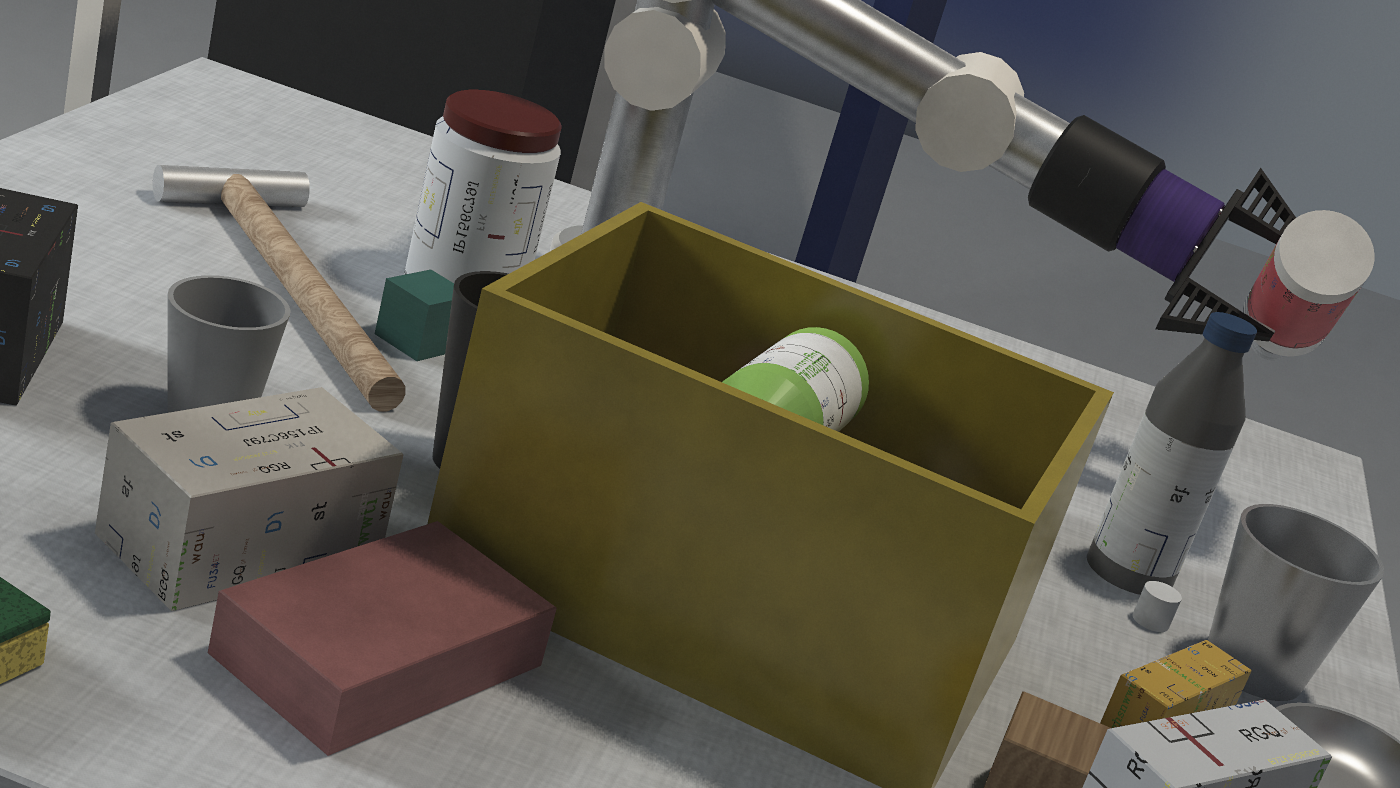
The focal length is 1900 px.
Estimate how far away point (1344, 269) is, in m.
1.24
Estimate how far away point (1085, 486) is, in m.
1.36
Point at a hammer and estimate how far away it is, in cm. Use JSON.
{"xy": [287, 262], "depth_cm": 129.0}
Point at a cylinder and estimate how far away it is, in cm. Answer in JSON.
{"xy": [1157, 606], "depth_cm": 118.4}
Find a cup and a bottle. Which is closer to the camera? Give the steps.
Cup: pixel (221, 350), depth ~ 106.5 cm
Bottle: pixel (1309, 282), depth ~ 124.1 cm
Compare the depths: 106.5 < 124.1
Answer: cup
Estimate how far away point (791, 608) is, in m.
0.95
